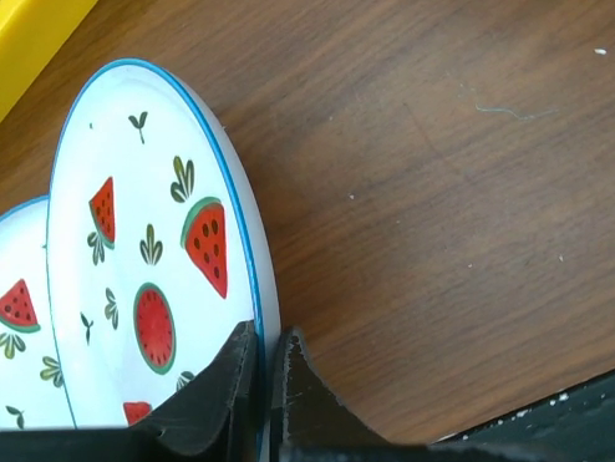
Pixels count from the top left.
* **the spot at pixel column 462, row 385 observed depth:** 28 centimeters
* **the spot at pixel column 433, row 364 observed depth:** 29 centimeters
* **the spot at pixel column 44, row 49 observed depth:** 29 centimeters
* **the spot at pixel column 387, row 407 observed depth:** 29 centimeters
